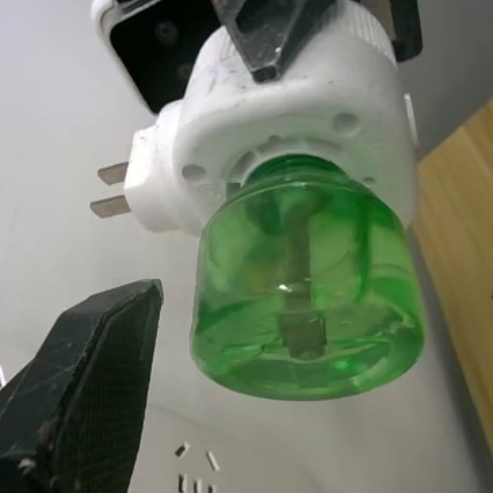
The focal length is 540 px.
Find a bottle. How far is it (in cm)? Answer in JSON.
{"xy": [308, 299], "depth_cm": 9.3}
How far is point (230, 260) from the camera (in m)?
0.100
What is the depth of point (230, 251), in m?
0.101
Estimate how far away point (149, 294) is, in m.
0.097
